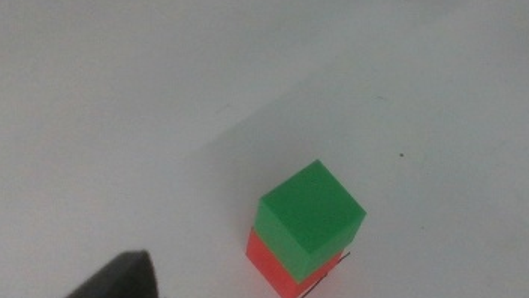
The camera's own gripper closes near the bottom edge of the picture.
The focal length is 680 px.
> Is 10 centimeters more than the distance from the fingertips to the green cube?
No
